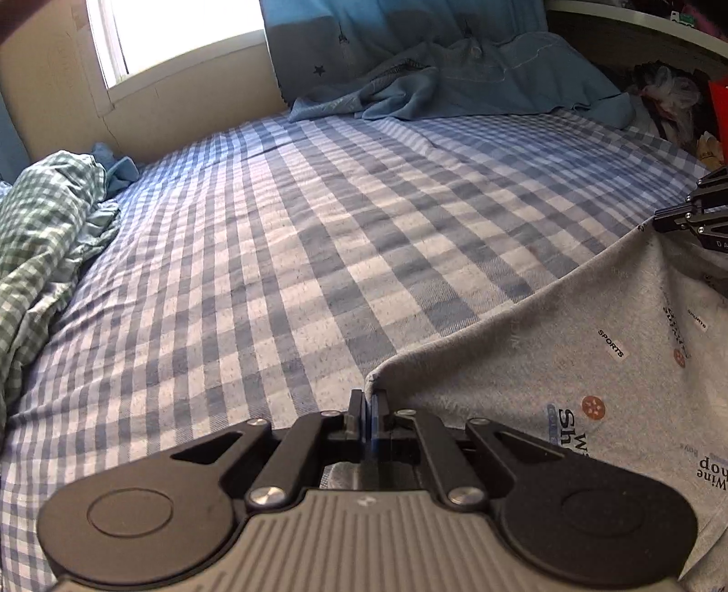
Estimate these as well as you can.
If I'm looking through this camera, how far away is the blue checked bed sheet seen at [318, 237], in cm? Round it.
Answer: That's 33 cm.
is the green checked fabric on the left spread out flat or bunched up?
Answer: it's bunched up in a heap.
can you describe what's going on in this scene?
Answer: a grey printed cloth is being held up over a bed by a gripper in front and another one at the right edge. the bed has a blue and white checked cover, with green checked fabric on the left and blue fabric at the back. there's a bright window at the upper left and a cluttered shelf area at the upper right.
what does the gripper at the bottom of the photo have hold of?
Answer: a grey cloth with printed words on it
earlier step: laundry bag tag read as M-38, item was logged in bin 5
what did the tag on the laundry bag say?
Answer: M-38
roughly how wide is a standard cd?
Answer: about 12 cm across
